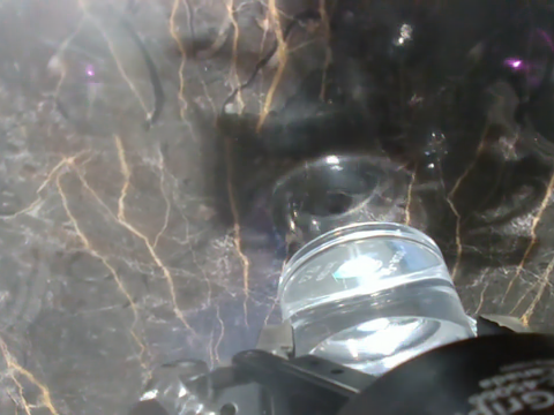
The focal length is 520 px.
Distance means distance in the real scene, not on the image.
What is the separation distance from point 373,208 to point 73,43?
13.9 centimetres

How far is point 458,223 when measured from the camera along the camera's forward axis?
25.1cm

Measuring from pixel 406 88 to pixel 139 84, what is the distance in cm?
9.9

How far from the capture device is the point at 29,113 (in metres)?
0.190

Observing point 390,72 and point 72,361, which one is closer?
point 390,72

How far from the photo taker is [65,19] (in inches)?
6.63

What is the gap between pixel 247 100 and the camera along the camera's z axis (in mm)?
195

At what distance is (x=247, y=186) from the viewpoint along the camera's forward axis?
223mm

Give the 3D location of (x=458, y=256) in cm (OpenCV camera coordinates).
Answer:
(9.4, 2.5, 26.8)

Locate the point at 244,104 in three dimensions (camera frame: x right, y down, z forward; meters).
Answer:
(-0.012, -0.039, 0.196)

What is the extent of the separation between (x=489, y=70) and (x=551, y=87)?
2.9cm

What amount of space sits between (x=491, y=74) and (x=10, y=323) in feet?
0.820

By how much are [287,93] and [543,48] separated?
9.6 cm

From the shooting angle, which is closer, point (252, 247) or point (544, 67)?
point (544, 67)

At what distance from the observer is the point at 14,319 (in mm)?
264

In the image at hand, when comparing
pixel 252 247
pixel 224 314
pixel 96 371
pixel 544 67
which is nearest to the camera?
pixel 544 67

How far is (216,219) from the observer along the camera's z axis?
0.234 m

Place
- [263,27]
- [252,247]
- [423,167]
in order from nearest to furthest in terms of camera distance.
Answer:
[263,27]
[423,167]
[252,247]

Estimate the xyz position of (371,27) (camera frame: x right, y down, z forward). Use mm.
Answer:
(32, -62, 180)

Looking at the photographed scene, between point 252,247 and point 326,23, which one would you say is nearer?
point 326,23

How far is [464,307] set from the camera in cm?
29.8

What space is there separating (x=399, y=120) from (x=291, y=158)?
0.046m

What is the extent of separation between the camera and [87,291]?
25.6cm
